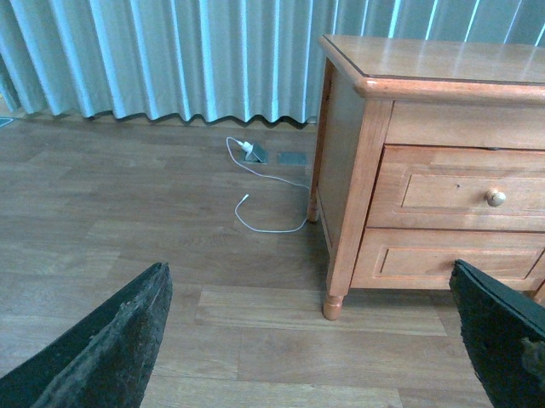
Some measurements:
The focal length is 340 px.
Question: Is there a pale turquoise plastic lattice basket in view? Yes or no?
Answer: No.

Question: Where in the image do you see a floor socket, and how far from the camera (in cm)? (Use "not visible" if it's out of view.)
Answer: (x=256, y=153), 139.0 cm

